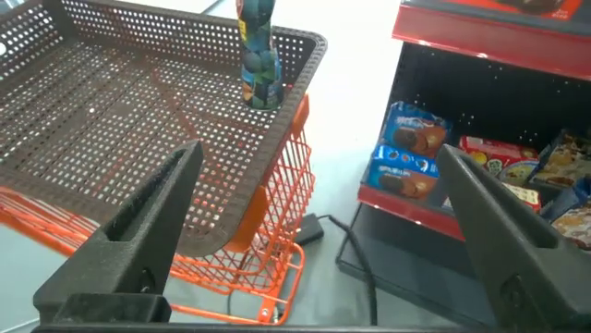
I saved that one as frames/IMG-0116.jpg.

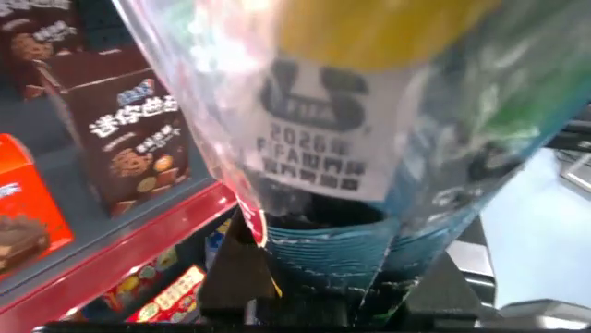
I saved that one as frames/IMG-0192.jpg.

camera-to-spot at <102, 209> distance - 281 millimeters
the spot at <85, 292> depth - 261 millimeters
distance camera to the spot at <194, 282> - 571 millimeters
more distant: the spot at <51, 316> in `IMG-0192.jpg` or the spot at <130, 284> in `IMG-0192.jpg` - the spot at <130, 284> in `IMG-0192.jpg`
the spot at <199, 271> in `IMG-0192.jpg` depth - 591 millimeters
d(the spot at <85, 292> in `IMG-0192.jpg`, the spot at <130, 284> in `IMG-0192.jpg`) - 355 millimeters
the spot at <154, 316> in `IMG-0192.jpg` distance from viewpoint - 521 millimeters
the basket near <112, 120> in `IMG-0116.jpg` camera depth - 439 millimeters
